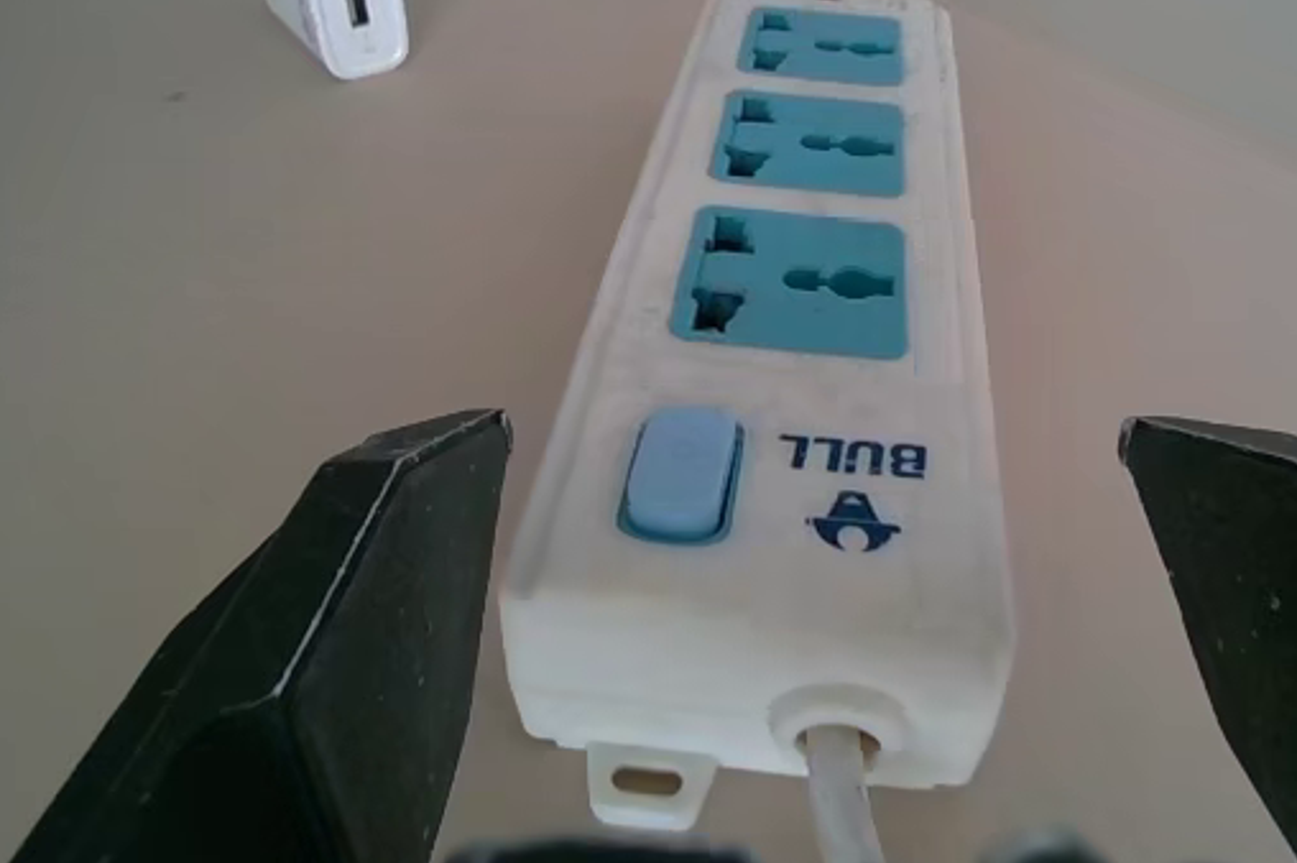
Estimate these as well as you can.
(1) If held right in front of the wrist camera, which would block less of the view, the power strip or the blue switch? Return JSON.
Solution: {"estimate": "the blue switch"}
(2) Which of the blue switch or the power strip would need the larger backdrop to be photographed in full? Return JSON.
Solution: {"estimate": "the power strip"}
